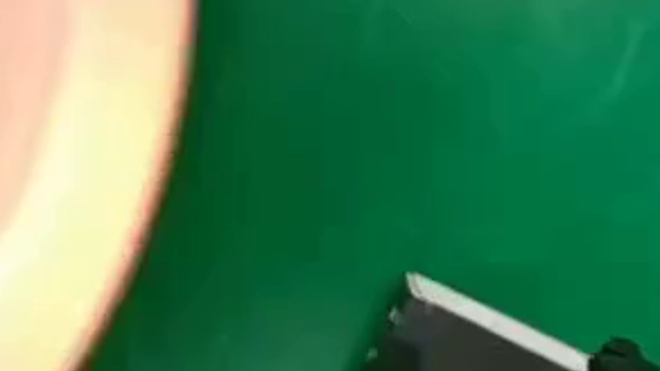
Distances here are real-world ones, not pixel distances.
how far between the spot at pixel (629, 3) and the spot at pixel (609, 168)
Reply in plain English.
0.033m or so.
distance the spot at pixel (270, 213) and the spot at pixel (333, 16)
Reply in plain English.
Around 0.041m, point to point.
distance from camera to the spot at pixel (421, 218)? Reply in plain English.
Estimated at 0.149m.
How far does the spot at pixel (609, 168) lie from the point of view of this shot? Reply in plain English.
I'd say 0.145m.
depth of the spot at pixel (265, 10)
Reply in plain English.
0.144m.
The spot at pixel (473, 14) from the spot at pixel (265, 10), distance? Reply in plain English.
My estimate is 0.040m.
